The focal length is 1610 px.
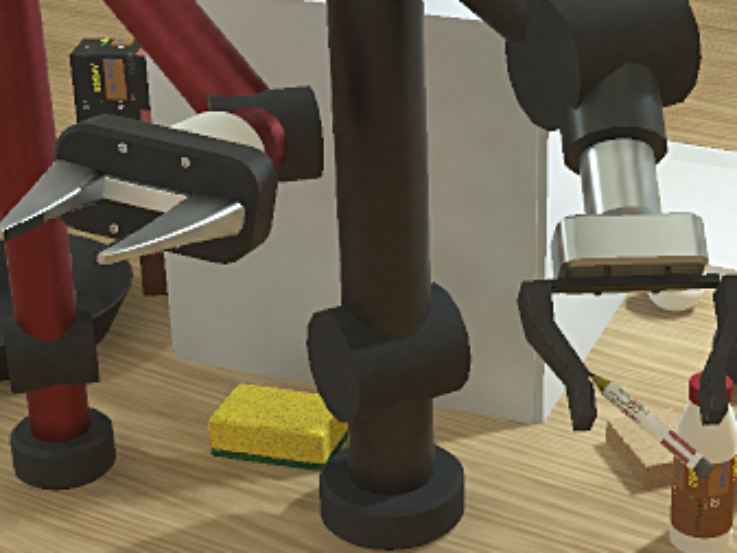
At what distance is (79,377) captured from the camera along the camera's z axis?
122.0 cm

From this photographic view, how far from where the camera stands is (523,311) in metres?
0.89

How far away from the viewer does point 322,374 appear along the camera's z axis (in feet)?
3.75

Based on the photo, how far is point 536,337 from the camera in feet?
2.87

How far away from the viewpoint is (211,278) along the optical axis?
4.523ft

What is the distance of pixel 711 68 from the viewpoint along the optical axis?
2.12 metres

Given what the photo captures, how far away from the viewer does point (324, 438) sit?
4.082 feet

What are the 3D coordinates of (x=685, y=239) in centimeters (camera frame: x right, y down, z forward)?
(17.6, -2.1, 88.3)

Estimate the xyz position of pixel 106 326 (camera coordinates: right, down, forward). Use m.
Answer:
(-0.228, 0.044, 1.449)

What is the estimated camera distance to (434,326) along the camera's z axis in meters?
1.12

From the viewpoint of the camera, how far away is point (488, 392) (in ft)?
4.30

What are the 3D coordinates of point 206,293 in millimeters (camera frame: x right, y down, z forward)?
(-136, 15, 1387)
